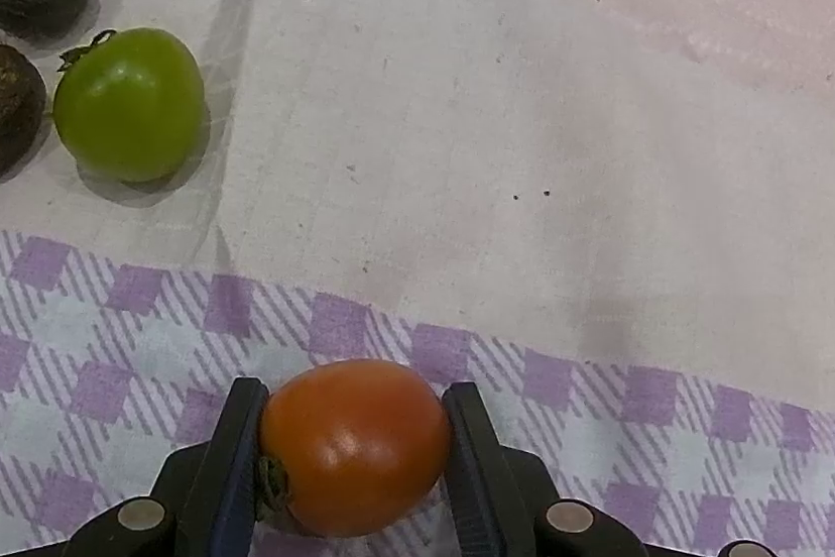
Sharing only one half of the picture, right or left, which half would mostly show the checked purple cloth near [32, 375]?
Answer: left
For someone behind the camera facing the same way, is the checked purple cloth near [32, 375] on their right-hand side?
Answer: no
